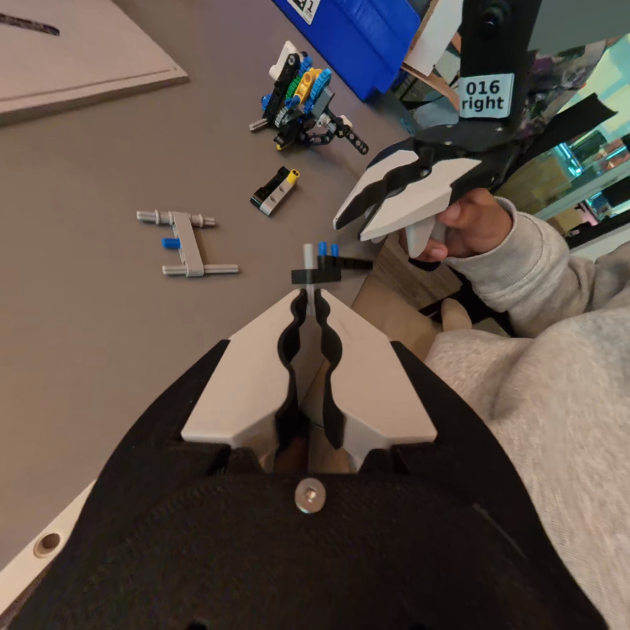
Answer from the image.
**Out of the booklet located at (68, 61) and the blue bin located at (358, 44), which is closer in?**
booklet

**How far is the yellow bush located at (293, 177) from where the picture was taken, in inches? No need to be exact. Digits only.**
8

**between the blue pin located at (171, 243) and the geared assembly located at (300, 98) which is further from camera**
geared assembly

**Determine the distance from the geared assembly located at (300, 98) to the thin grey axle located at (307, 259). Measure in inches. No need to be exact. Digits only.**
6

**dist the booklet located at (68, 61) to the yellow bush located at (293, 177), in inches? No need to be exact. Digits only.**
5

